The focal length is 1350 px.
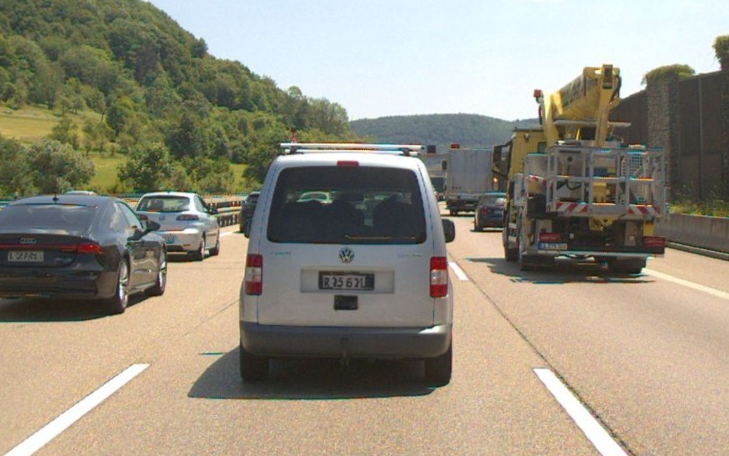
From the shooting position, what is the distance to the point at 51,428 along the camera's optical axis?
8838mm

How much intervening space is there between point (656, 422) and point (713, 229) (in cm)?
2717

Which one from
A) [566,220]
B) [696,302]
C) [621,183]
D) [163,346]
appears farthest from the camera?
[566,220]

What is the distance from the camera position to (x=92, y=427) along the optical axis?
29.4 ft

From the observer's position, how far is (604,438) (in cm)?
881

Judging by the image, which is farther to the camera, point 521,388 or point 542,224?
point 542,224

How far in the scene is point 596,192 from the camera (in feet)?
78.0

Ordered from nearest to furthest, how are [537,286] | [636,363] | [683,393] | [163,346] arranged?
[683,393] < [636,363] < [163,346] < [537,286]

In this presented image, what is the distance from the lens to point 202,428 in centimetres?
893

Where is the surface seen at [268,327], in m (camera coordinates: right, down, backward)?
(-0.72, 0.72, -10.23)

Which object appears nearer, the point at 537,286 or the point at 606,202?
the point at 537,286

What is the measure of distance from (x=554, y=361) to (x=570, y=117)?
18.1 metres

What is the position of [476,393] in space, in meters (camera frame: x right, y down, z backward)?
(0.87, 1.23, -10.53)

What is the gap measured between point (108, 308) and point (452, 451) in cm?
900

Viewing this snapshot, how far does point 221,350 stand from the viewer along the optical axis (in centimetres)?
1330

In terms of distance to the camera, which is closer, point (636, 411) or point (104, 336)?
point (636, 411)

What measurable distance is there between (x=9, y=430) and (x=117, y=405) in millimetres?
1224

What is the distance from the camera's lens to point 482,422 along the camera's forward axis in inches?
377

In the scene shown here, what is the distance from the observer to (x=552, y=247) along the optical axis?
79.1 ft

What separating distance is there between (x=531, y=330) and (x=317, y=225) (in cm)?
540

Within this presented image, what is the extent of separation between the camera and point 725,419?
921 cm

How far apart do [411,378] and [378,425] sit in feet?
4.63

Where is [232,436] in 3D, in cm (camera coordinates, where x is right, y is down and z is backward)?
(-83, 126, -861)
